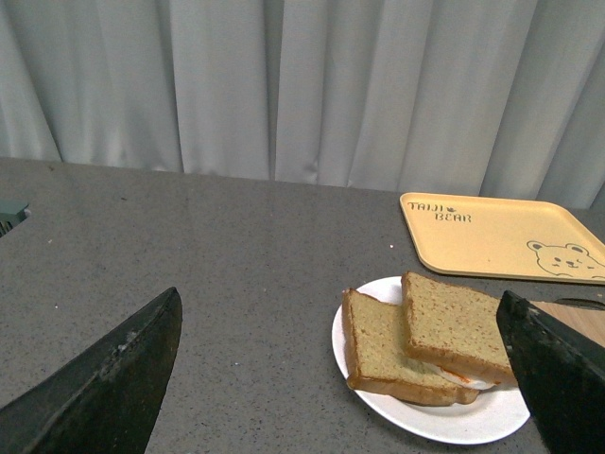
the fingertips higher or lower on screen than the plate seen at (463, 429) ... higher
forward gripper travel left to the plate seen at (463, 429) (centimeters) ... 11
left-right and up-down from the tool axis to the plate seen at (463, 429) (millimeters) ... right by 128, down by 239
